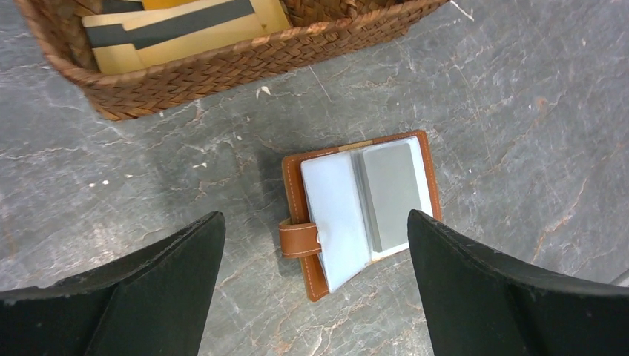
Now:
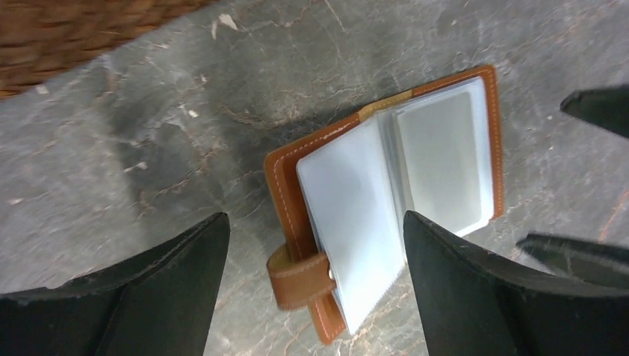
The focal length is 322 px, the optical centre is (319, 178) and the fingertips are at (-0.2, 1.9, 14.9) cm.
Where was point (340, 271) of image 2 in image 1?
[324, 239]
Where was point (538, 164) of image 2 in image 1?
[467, 203]
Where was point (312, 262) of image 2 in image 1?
[306, 226]
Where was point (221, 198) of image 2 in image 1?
[248, 194]
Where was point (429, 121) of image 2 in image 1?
[384, 158]
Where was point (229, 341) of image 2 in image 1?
[238, 308]
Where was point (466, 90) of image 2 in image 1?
[407, 142]
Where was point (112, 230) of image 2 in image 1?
[178, 204]
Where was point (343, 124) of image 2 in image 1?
[329, 151]
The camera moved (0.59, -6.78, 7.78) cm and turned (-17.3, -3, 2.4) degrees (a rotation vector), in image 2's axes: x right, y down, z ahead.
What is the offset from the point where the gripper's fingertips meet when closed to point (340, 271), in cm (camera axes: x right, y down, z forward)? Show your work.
Same point in image 1: (324, 239)
Lens distortion: small
Without the rotation = (324, 239) rotated by (17.3, 3, -2.4) degrees = (341, 140)
Disparity in y = 140 - 271 = -131 px
Pixels from centre = 140 - 178 = -38 px
Depth = (focal length * move down - pixels from centre * move ahead) / disparity = (322 * (-6.78) - (-38) * 7.78) / (-131) = (-2183.16 - (-295.64)) / (-131) = -1887.52 / (-131) = 14.4 cm
Right of the camera = (x - centre x) * depth / focal length = (340 - 319) * 14.4 / 322 = 0.9 cm
Down from the camera = (y - centre y) * depth / focal length = (271 - 178) * 14.4 / 322 = 4.2 cm
From the fingertips = (right, down, depth) - fingertips = (0.9, 4.2, 14.4) - (-0.2, 1.9, 14.9) = (1.1, 2.3, -0.5) cm
Would the fingertips close on that exact spot? maybe
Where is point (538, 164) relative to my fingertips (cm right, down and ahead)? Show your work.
Same point in image 1: (467, 203)
Lens distortion: small
Without the rotation = (467, 203) rotated by (17.3, 3, -2.4) degrees = (491, 97)
Disparity in y = 97 - 164 = -67 px
Pixels from centre = 97 - 178 = -81 px
Depth = (focal length * move down - pixels from centre * move ahead) / disparity = (322 * (-6.78) - (-81) * 7.78) / (-67) = (-2183.16 - (-630.18)) / (-67) = -1552.98 / (-67) = 23.2 cm
Right of the camera ~ 16.0 cm
Down from the camera ~ -1.1 cm
From the fingertips = (right, down, depth) - fingertips = (16.0, -1.1, 23.2) - (-0.2, 1.9, 14.9) = (16.2, -3.0, 8.3) cm
Would the fingertips close on that exact spot? no
